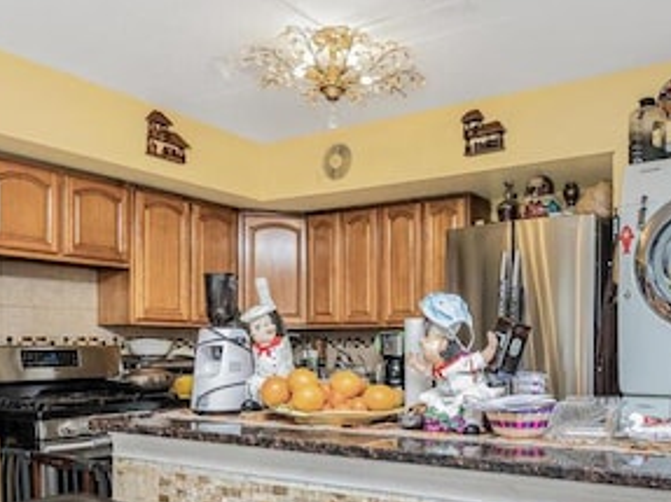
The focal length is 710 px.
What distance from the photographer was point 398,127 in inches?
159

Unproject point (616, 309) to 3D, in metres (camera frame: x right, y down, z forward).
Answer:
(1.30, 0.26, 3.11)

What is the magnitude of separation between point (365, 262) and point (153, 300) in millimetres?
1252

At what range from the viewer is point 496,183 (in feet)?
12.9

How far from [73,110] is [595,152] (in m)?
2.46

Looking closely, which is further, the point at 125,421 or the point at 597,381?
the point at 597,381

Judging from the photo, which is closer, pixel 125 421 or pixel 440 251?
pixel 125 421

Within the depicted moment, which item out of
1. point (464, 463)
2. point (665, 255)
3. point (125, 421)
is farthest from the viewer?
point (665, 255)

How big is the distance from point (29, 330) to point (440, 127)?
244 centimetres

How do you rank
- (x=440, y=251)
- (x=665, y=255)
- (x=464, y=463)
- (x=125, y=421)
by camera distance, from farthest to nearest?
(x=440, y=251), (x=665, y=255), (x=125, y=421), (x=464, y=463)

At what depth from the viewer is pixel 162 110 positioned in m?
4.13

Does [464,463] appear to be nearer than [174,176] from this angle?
Yes

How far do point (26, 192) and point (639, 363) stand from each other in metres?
2.98

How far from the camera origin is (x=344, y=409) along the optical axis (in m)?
1.98

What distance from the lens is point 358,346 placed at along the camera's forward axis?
4.99 m

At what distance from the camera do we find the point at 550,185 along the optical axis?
148 inches

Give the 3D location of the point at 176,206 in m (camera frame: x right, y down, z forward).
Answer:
(-0.89, -0.23, 4.47)

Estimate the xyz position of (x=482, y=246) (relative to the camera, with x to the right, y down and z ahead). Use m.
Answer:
(0.77, -0.02, 3.62)

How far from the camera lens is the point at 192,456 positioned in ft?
6.85

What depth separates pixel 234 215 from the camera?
15.8 feet

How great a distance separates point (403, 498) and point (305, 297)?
324 cm

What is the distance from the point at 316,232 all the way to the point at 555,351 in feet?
6.76

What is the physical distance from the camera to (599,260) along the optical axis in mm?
3176
